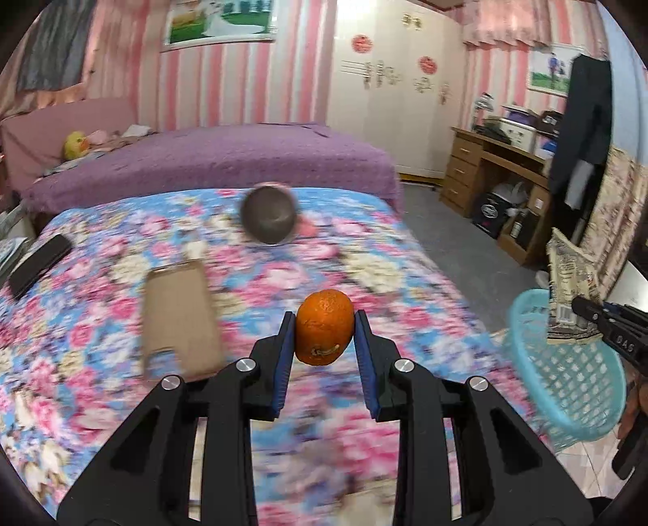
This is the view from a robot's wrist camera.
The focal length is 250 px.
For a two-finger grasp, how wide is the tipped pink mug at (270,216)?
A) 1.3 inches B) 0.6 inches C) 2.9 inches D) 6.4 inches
C)

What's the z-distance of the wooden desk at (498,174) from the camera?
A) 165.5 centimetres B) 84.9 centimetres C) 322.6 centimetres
A)

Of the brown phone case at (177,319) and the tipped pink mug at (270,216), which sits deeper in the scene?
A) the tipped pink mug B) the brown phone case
A)

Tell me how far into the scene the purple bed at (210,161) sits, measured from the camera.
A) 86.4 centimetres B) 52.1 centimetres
A)

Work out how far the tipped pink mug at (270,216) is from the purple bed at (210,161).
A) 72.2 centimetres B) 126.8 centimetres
A)

